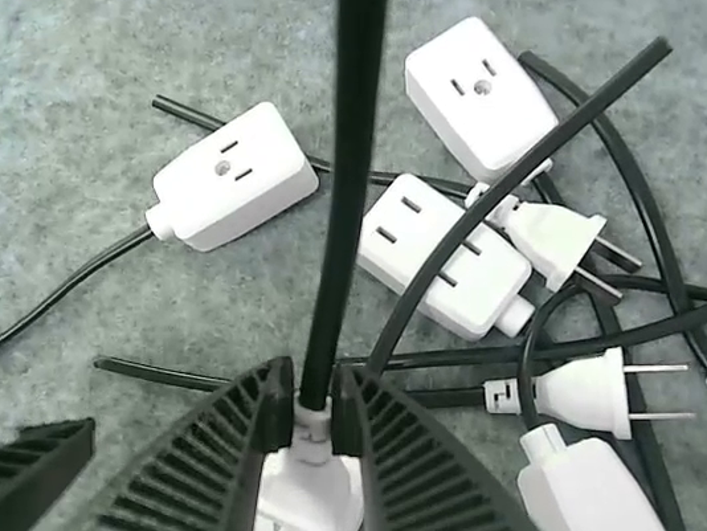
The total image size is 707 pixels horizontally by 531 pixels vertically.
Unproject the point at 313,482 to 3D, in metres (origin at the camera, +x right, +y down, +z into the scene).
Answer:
(-0.009, 0.050, 0.137)

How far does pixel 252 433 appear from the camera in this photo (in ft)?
0.343

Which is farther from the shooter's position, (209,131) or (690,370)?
(209,131)

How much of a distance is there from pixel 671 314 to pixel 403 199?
0.288 feet

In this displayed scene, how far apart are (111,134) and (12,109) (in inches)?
2.04

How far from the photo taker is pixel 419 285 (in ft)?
0.581

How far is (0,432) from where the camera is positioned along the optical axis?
209mm

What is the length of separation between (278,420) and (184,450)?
0.073ft

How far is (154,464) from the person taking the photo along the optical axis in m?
0.094

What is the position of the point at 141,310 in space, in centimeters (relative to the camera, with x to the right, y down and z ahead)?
(-7.8, 1.7, 21.8)

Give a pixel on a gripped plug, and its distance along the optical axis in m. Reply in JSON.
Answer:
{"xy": [309, 461], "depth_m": 0.134}

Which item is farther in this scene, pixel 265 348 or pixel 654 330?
pixel 265 348

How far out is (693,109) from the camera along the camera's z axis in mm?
206

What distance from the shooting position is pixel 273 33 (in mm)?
245

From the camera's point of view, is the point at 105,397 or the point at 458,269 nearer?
the point at 458,269

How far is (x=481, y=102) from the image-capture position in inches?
7.74

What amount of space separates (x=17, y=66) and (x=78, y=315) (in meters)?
0.123

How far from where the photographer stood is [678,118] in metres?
0.205
